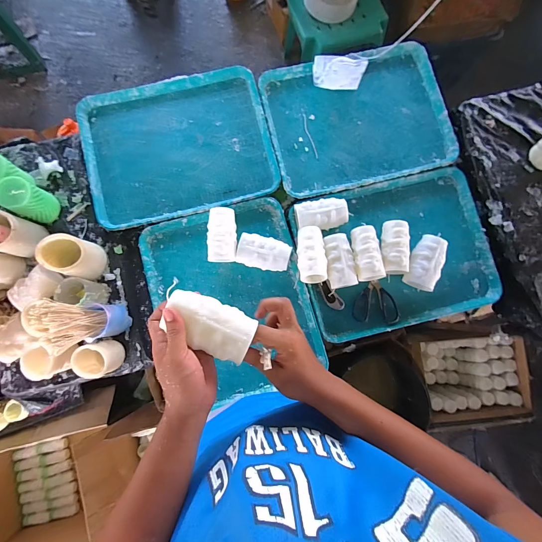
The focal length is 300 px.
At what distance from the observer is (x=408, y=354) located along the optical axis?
1.075 metres

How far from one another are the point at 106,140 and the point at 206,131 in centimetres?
24.5

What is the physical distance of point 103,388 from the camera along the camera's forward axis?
3.816ft

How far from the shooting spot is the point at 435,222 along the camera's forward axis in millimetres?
728

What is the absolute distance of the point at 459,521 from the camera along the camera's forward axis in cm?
24.2

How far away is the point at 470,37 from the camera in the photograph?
1265mm

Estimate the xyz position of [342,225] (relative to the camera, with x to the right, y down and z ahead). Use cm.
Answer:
(17.4, -11.0, 72.6)

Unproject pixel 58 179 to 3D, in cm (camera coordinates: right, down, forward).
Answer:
(-50.8, -21.9, 71.8)

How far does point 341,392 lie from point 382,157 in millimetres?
593

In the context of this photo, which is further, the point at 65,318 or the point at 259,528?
the point at 65,318

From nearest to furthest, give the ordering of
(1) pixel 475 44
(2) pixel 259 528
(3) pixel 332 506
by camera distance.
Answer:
(2) pixel 259 528, (3) pixel 332 506, (1) pixel 475 44

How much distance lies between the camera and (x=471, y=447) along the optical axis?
1.305 m

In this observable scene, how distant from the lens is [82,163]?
72.0 cm

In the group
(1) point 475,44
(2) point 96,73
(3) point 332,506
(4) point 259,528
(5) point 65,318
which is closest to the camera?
(4) point 259,528

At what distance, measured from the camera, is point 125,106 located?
0.753m

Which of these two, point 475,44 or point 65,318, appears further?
point 475,44

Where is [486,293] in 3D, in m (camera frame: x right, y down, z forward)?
(0.506, 0.052, 0.703)

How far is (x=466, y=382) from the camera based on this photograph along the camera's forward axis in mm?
1219

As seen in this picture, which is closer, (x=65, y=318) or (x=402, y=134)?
(x=65, y=318)

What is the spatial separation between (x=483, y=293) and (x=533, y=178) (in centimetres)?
29.2

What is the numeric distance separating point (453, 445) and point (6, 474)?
5.901 ft

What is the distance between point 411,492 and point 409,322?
0.455 m

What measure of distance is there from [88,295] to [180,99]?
20.61 inches
